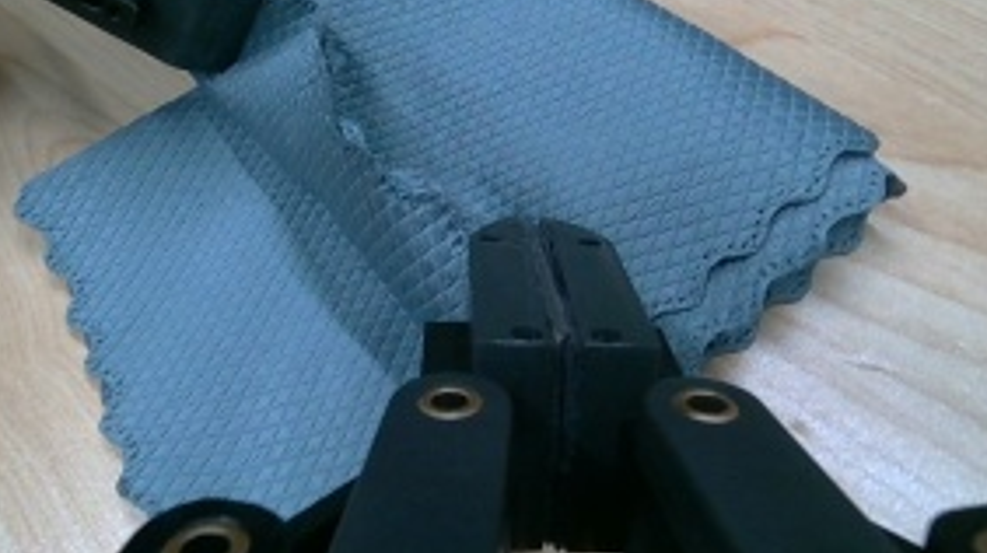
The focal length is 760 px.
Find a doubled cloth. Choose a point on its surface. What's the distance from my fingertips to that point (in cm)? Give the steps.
Where the fingertips would meet: at (531, 303), depth ≈ 11.2 cm
Doubled cloth: at (460, 92), depth ≈ 14.1 cm
Ahead = object depth − fingertip depth = 14.1 − 11.2 = 2.9 cm
Right of the fingertips ≈ -1.1 cm
Down from the fingertips ≈ -3.7 cm
Total distance = √(ahead² + right² + down²) = √(2.9² + (-1.1)² + (-3.7)²) = 4.8 cm
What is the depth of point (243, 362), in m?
0.12
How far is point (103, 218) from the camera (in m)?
0.15
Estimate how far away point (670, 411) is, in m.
0.07
